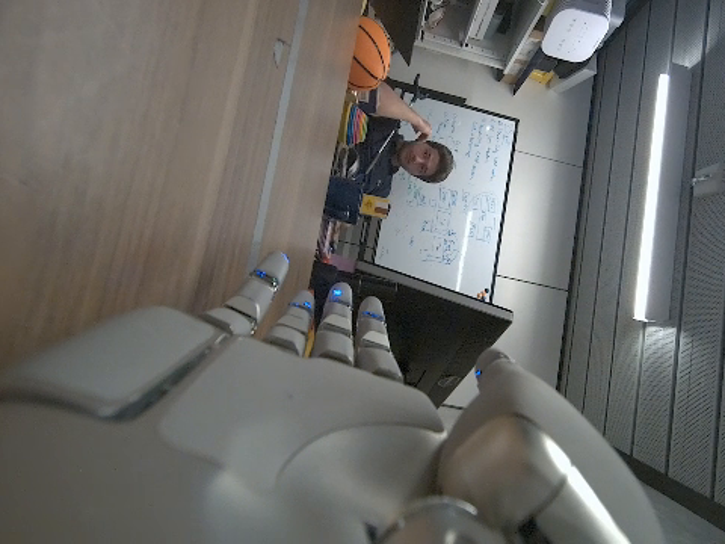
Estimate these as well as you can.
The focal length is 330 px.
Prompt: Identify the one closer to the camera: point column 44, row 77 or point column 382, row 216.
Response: point column 44, row 77

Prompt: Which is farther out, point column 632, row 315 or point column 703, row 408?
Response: point column 632, row 315

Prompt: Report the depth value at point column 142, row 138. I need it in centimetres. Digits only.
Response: 13.6

